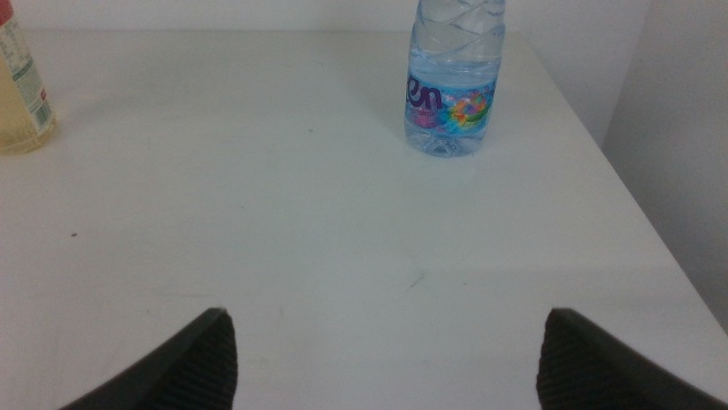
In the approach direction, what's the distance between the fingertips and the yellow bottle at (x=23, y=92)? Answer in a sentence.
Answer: The fingertips would come level with the yellow bottle at (x=23, y=92) after a forward move of 27.8 cm.
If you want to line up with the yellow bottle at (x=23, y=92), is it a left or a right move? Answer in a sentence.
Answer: Relative to the end effector, the yellow bottle at (x=23, y=92) falls on the left.
